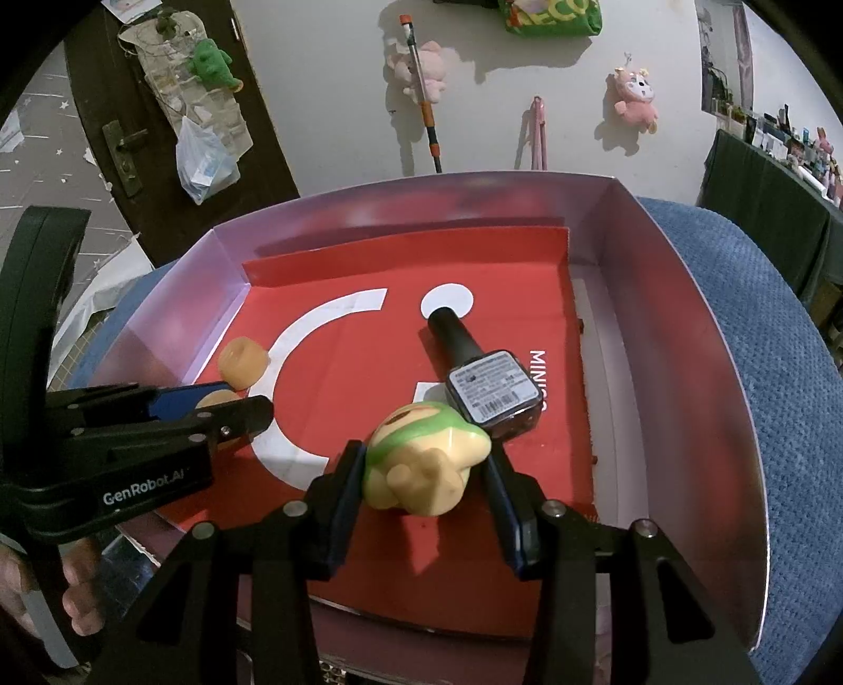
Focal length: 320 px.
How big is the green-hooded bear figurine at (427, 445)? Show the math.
True size: about 4.1 cm
Edge pixels: (390, 508), (451, 406)
Apparent size = sqrt((451 - 390)^2 + (508 - 406)^2) = 119 px
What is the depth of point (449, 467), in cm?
9.4
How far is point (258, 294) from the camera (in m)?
0.248
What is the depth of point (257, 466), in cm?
14.9
